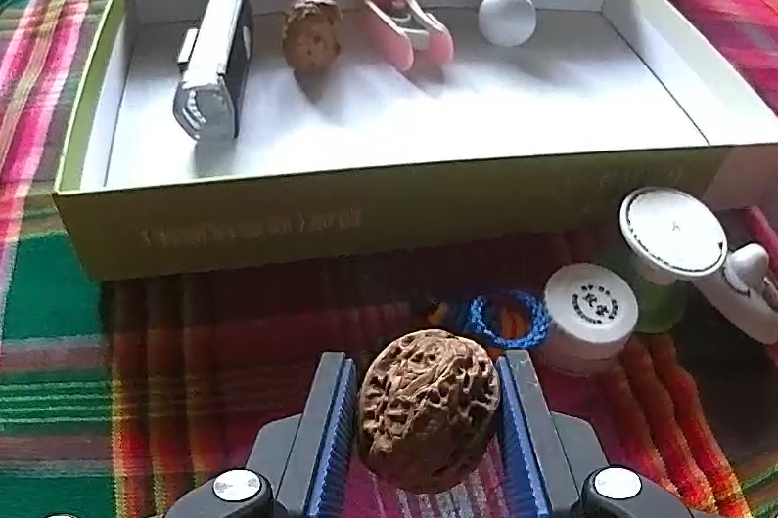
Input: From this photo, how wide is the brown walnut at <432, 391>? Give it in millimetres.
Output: Measured across, the brown walnut at <432, 391> comes to 25 millimetres.
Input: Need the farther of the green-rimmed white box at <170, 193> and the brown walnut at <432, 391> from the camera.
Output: Of the two, the green-rimmed white box at <170, 193> and the brown walnut at <432, 391>, the farther is the green-rimmed white box.
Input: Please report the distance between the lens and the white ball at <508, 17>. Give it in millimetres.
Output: Relative to the camera, the white ball at <508, 17> sits at a depth of 254 millimetres.
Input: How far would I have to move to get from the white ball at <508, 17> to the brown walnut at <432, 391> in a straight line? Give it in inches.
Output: From the white ball at <508, 17> to the brown walnut at <432, 391> it is 7.7 inches.
